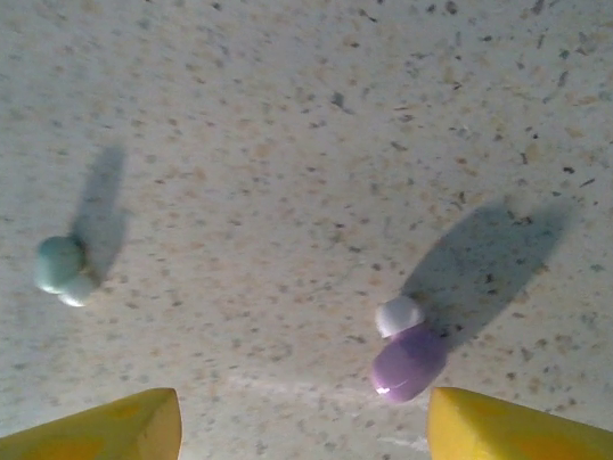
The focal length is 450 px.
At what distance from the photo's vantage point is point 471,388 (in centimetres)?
12.0

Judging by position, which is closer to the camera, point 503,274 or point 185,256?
point 503,274

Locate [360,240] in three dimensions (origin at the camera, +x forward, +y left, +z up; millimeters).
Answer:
(126, -15, -3)

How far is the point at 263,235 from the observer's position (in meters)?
0.138

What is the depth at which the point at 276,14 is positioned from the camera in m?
0.128

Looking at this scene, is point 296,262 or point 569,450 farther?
point 296,262

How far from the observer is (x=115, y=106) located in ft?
0.502

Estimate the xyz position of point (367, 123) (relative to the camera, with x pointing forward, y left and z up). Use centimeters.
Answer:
(12.2, -1.6, 2.9)

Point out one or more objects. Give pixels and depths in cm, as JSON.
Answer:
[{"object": "purple earbud", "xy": [409, 361], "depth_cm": 11.2}, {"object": "worktop", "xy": [271, 105], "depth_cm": 13.1}]

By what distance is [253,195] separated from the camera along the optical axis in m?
0.137

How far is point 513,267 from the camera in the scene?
112 millimetres

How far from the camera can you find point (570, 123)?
0.342 ft

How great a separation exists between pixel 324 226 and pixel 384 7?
0.060 meters

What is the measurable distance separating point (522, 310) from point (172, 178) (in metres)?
0.112

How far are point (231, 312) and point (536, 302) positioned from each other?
89 mm

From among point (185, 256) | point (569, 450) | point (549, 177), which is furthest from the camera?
point (185, 256)

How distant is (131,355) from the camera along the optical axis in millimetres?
165

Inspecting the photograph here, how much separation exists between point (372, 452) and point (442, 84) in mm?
107
